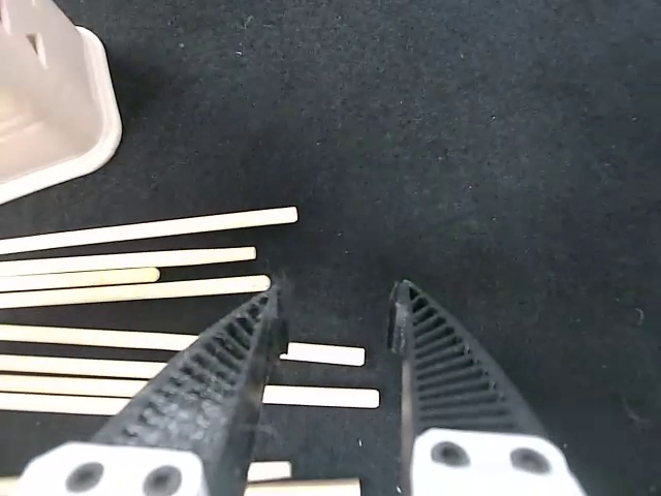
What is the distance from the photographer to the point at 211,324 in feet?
0.56

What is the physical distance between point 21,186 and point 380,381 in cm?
16.4

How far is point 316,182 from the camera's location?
0.581ft

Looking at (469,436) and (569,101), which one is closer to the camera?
(469,436)

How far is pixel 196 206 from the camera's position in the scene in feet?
0.60

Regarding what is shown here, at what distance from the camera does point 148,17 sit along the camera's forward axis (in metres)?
0.21

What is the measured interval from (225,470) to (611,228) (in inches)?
5.64

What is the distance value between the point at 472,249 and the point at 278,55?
11.0 centimetres

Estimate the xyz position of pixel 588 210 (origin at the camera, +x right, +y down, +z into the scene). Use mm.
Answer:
(89, -11, 160)

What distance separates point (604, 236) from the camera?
15.8cm

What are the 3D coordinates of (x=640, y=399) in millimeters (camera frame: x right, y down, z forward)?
(98, 49, 145)

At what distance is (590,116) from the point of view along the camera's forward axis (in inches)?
6.60

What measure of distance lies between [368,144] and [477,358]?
0.328 ft

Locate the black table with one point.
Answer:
(464, 123)

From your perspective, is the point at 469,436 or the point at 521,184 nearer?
the point at 469,436

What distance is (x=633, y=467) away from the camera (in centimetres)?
14.1

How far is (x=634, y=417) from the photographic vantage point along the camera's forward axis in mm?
144
